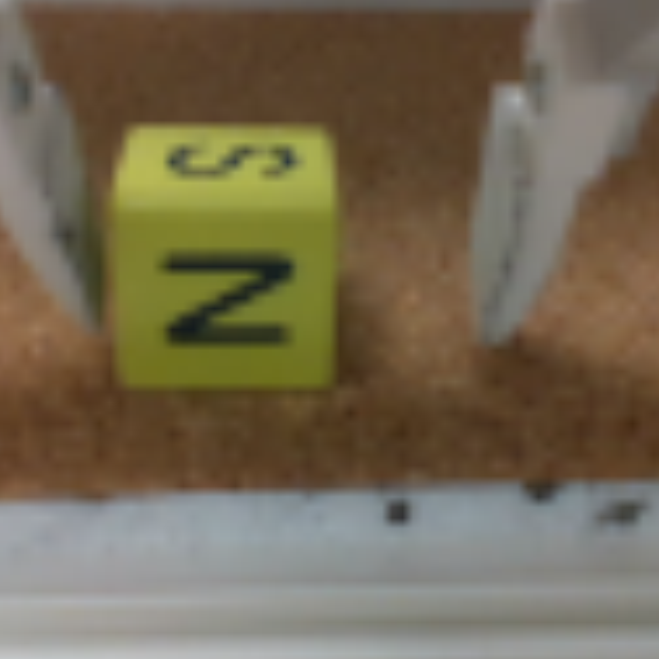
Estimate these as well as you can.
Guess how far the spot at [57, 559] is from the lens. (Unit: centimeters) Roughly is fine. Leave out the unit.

17

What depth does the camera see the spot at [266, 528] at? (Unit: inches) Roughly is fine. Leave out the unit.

7

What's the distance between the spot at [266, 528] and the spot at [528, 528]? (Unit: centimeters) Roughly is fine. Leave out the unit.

4

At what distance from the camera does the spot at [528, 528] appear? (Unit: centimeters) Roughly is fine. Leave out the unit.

17

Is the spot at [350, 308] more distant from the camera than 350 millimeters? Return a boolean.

False

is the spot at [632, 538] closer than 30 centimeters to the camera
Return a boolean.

True

